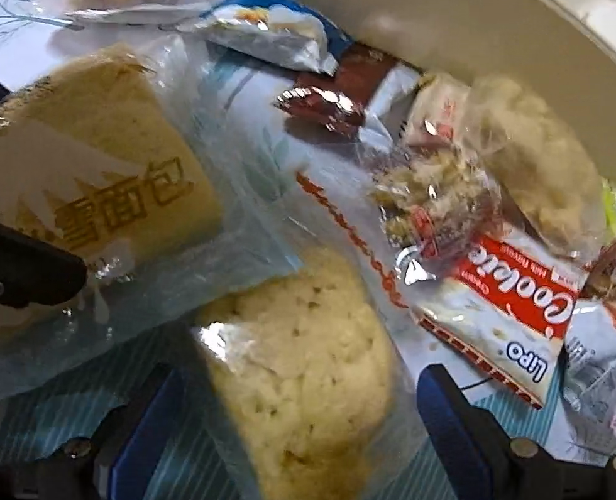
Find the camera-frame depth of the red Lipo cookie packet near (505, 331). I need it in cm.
13.8 centimetres
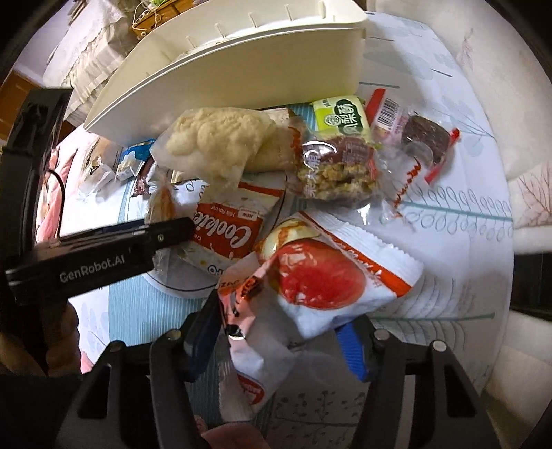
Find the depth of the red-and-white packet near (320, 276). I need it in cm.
8.6 centimetres
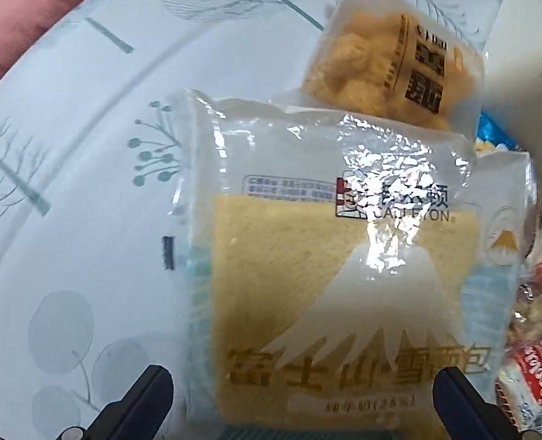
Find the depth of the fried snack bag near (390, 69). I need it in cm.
11.8 centimetres
